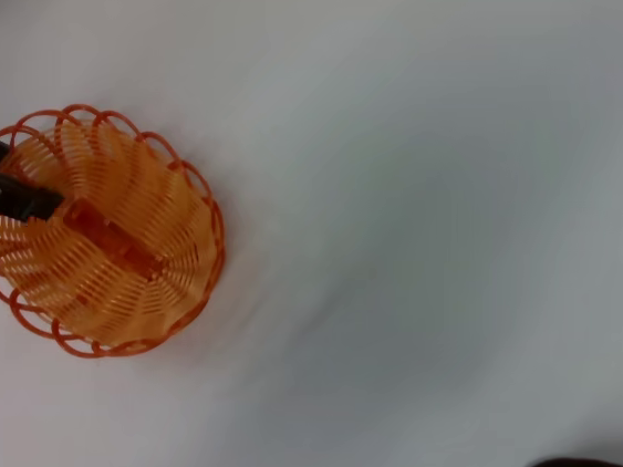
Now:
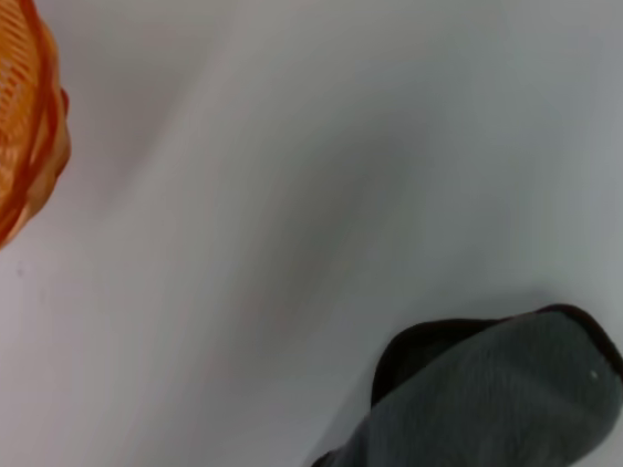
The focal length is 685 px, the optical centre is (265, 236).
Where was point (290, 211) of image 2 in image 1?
[453, 324]
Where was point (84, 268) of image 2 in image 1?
[248, 342]
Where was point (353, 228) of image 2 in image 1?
[513, 351]
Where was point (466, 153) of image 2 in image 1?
out of view
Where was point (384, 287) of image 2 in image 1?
[536, 413]
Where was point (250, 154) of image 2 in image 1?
[422, 263]
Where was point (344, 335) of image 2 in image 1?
[490, 453]
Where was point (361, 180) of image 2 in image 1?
[527, 307]
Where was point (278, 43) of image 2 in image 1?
[464, 164]
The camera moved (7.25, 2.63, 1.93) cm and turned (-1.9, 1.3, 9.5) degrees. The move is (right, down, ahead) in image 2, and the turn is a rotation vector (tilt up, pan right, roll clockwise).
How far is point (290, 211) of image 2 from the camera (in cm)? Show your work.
Same point in image 1: (453, 324)
Lens distortion: small
With the camera's turn undone = (453, 324) rotated by (1.9, -1.3, -9.5) degrees = (446, 270)
Shift in x = 446 - 290 = 156 px
Pixels from centre = 446 - 265 = 181 px
Depth = (focal length * move right - pixels from centre * move ahead) / shift = (685 * 7.25 - 181 * 1.93) / 156 = (4966.25 - 349.33) / 156 = 4616.92 / 156 = 29.6 cm
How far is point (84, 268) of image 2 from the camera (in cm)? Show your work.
Same point in image 1: (248, 342)
Lens distortion: small
With the camera's turn undone = (248, 342) rotated by (1.9, -1.3, -9.5) degrees = (248, 322)
Shift in x = 248 - 84 = 164 px
Pixels from centre = 248 - 265 = -17 px
Depth = (focal length * move right - pixels from centre * move ahead) / shift = (685 * 7.25 - (-17) * 1.93) / 164 = (4966.25 - (-32.81)) / 164 = 4999.06 / 164 = 30.5 cm
